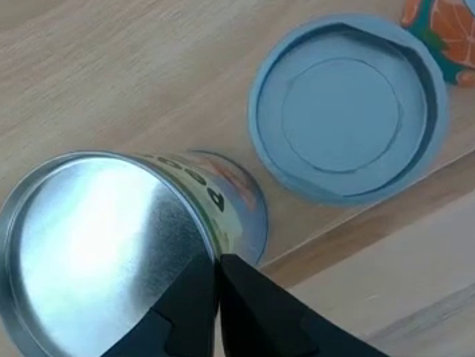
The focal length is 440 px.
**Question:** how wide would u say the blue-grey-topped can near <348, 101> is
[mm] Tell me briefly.
**Answer:** The estimated width of the blue-grey-topped can near <348, 101> is 65 mm.

**Question:** How far does the camera sit from the blue-grey-topped can near <348, 101> (mm)? Tell me briefly.
**Answer:** From the lens, the blue-grey-topped can near <348, 101> is about 152 mm away.

